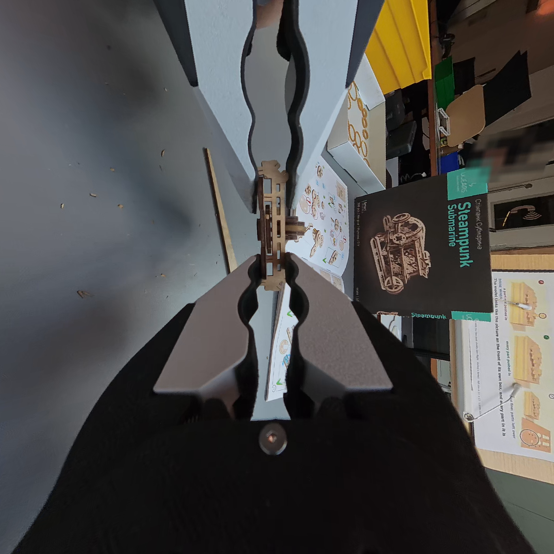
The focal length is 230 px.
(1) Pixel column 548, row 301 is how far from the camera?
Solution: 36.6 cm
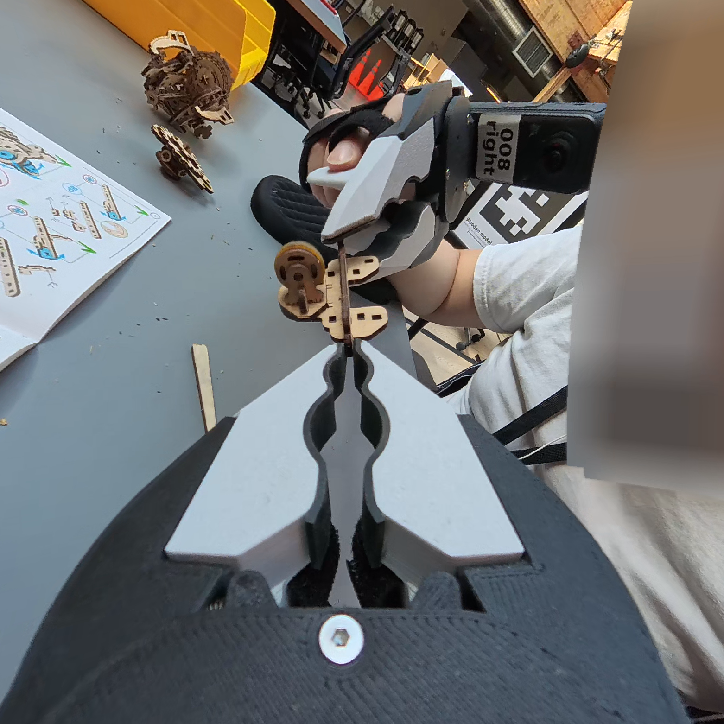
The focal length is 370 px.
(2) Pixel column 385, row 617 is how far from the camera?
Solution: 5.1 cm
